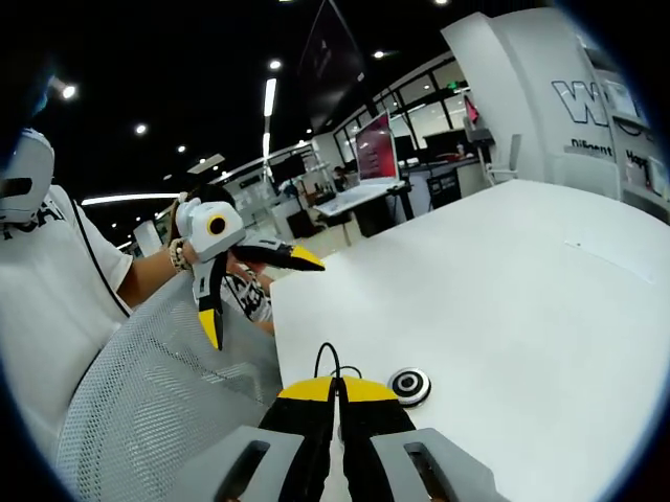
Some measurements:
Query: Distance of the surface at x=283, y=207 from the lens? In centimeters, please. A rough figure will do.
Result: Roughly 314 centimeters.
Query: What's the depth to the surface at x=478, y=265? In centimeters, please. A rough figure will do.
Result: That's 32 centimeters.
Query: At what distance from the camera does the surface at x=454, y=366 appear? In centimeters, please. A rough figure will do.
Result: Roughly 19 centimeters.
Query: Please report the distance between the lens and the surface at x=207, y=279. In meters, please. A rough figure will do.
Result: Estimated at 0.24 meters.
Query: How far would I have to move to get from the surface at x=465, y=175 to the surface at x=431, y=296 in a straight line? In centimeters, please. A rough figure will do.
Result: Straight line: 183 centimeters.
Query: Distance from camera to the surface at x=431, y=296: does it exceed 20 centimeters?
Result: Yep
